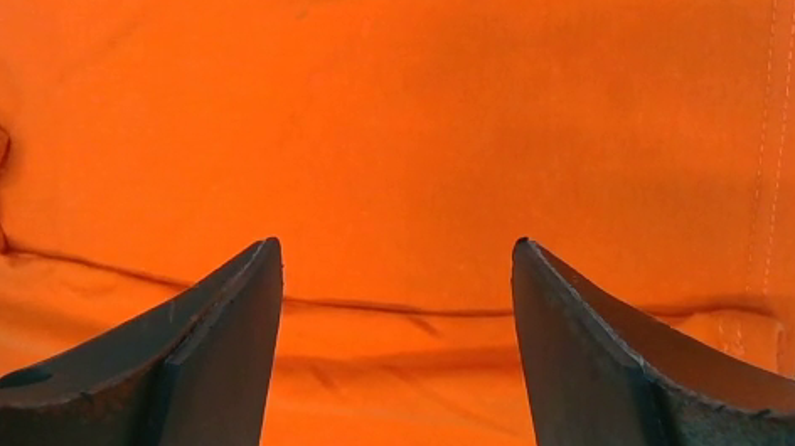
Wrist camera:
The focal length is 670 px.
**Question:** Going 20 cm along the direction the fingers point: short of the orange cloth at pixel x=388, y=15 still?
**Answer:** No.

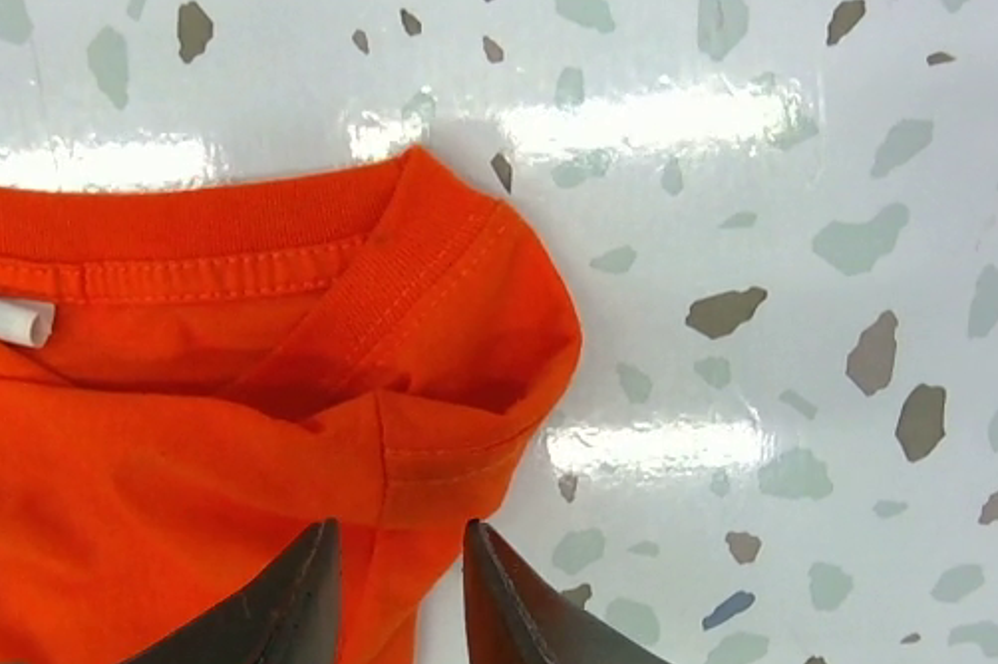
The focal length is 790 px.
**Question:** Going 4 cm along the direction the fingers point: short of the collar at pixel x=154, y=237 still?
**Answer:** Yes.

